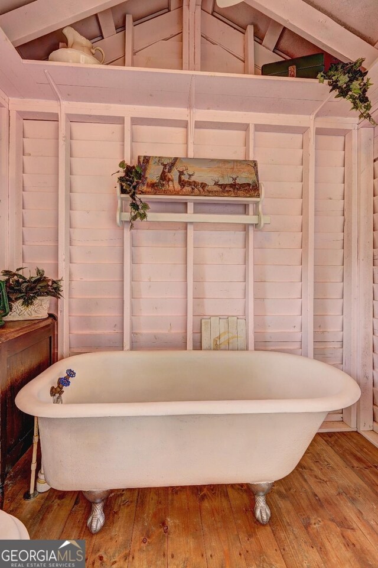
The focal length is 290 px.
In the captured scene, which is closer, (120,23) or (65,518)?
(65,518)

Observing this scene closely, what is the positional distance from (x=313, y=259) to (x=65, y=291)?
5.76 ft

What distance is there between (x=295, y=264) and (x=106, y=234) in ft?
4.52

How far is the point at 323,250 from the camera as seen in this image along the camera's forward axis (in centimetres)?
214

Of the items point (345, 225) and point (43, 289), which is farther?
point (345, 225)

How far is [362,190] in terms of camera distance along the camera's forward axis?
6.73 ft

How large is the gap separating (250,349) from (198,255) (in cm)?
74

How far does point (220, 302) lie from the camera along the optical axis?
2.07 m

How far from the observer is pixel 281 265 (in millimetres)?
2105

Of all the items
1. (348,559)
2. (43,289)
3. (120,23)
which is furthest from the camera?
(120,23)

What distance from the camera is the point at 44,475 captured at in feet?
3.79

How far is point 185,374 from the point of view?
1.77 metres

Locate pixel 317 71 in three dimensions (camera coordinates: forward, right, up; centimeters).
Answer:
(174, 77, 128)

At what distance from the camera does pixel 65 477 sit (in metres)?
1.14

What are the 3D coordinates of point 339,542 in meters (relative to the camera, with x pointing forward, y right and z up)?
(1.16, 0.61, -1.04)

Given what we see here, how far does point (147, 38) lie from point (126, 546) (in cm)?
287

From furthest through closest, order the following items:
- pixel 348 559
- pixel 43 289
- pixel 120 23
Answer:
pixel 120 23
pixel 43 289
pixel 348 559

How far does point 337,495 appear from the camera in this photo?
1.42m

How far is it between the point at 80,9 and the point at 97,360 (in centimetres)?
198

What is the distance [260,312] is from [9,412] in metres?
1.60

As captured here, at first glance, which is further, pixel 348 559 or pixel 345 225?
pixel 345 225

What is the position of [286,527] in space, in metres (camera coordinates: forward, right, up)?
(1.23, 0.42, -1.04)

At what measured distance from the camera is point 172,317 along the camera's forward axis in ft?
6.69
